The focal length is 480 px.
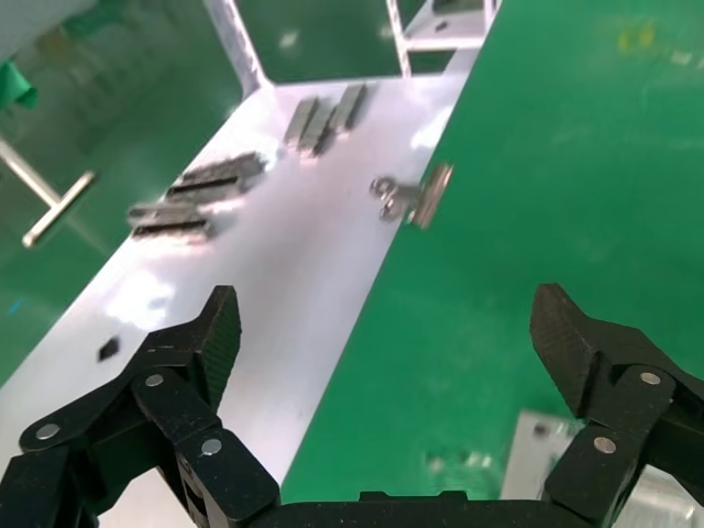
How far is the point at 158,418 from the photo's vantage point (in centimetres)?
9.7

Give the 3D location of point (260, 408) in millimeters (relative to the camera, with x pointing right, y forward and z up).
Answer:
(-90, 464, -141)

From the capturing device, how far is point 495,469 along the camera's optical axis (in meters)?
0.266

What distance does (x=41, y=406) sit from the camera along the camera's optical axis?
59.2 cm

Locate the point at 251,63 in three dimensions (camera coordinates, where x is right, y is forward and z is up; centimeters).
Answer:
(-18.2, 86.7, 36.3)

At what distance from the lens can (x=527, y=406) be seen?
0.283m

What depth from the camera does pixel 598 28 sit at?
1.686 feet

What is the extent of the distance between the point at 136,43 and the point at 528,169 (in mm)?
3836

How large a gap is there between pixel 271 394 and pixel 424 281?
207mm

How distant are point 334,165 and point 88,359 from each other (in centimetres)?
41.2

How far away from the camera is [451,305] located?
34.2 centimetres

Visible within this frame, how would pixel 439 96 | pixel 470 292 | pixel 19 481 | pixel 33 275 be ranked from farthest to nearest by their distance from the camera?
pixel 33 275
pixel 439 96
pixel 470 292
pixel 19 481

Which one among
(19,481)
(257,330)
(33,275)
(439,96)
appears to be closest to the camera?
(19,481)

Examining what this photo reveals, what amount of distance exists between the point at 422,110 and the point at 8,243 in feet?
8.187

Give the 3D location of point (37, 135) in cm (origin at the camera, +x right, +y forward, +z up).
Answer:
(-199.4, 301.9, 81.4)

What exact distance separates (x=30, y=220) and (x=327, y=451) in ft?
9.017

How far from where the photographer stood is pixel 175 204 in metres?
0.688

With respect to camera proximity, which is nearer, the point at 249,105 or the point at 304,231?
the point at 304,231

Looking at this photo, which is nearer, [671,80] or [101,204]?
[671,80]

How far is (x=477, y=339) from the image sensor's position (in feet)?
1.048

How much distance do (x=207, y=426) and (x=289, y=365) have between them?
39.8cm

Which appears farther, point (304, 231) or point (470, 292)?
point (304, 231)

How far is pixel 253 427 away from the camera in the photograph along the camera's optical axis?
454 millimetres
